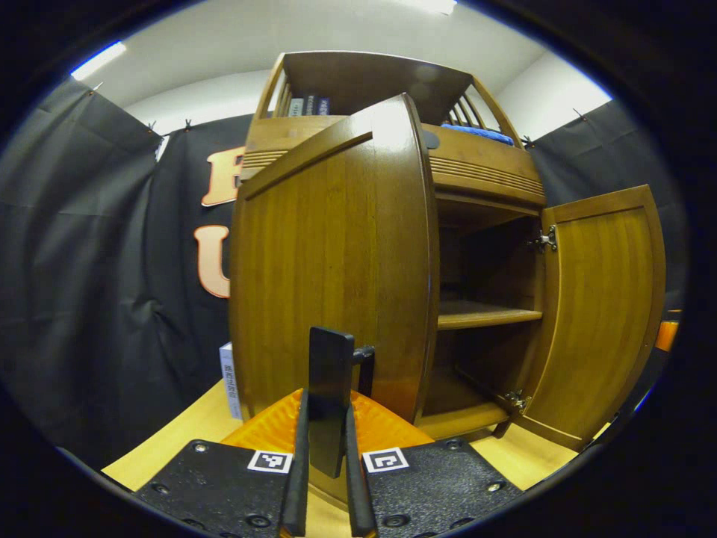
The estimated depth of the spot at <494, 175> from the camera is 34.9 cm.
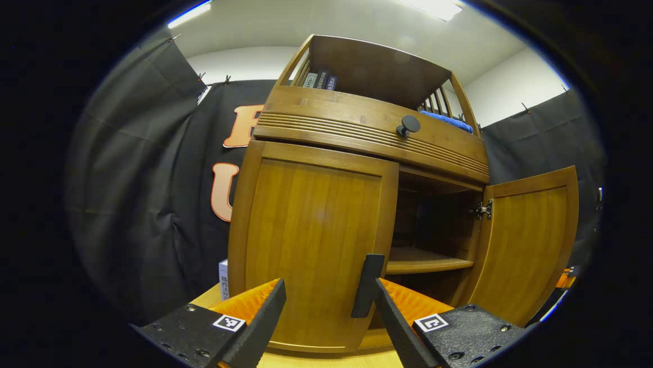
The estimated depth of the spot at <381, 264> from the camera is 24.7 cm.
